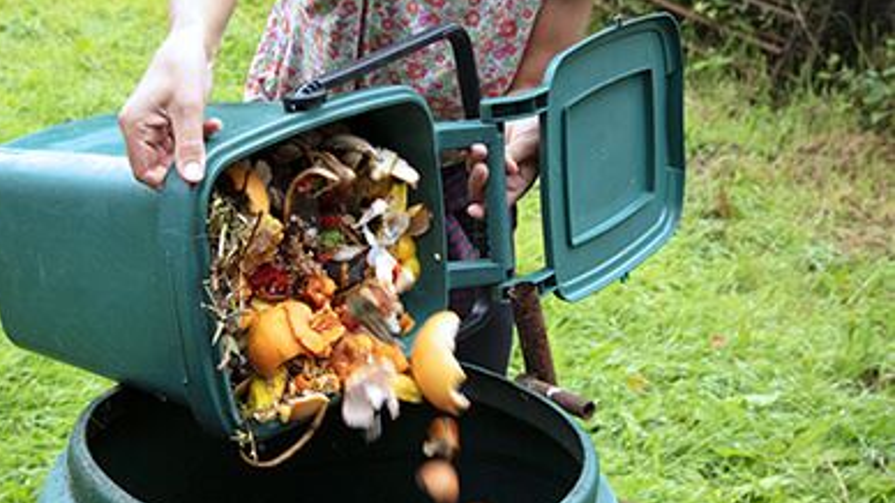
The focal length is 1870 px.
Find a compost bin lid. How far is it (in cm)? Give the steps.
Location: (607, 153)
Edge pixels: (584, 296), (628, 21)
Size in pixels = √((628 - 584)² + (296 - 21)²) = 278 px
True size ≈ 24.3 cm
Distance from the camera = focal length · true size / size in pixels = 1870 · 24.3 / 278 = 163.5 cm
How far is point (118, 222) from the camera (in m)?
1.313
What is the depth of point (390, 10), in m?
1.680
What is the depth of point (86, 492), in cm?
134.6
